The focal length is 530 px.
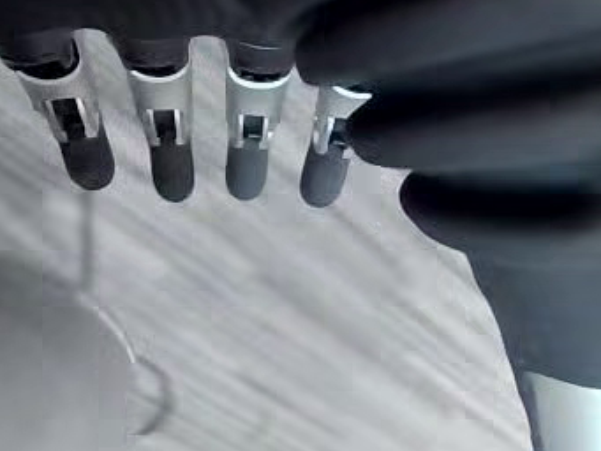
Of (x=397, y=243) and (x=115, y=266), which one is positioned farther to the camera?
(x=397, y=243)

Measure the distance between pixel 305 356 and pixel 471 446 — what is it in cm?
37.1

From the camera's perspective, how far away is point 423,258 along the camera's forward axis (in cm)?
81.9

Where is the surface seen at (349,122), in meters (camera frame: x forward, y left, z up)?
(0.076, -0.006, 0.014)

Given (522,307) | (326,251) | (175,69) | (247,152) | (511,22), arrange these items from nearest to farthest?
1. (511,22)
2. (522,307)
3. (175,69)
4. (247,152)
5. (326,251)

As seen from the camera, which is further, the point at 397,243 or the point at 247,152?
the point at 397,243

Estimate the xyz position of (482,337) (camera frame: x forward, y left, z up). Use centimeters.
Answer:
(88.8, -29.2, -18.5)

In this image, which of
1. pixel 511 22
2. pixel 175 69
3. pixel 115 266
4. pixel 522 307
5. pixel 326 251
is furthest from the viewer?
pixel 326 251

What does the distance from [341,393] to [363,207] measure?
0.26 meters

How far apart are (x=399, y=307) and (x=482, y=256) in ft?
2.41

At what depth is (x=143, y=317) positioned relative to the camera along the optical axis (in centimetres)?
56.9

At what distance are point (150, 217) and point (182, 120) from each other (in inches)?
17.25

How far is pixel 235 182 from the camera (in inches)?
7.77

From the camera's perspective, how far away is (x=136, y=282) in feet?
1.86

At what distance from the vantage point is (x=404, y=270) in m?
0.80

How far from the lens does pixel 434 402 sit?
2.707 feet

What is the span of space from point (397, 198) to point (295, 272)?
0.651 ft

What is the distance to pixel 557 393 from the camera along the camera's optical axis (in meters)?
0.10

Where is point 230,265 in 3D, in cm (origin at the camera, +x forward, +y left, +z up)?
(63.9, 8.5, -4.9)

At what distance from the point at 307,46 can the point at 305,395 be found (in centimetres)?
67.5

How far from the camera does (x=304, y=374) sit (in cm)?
69.6

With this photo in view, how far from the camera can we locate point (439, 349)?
834 millimetres
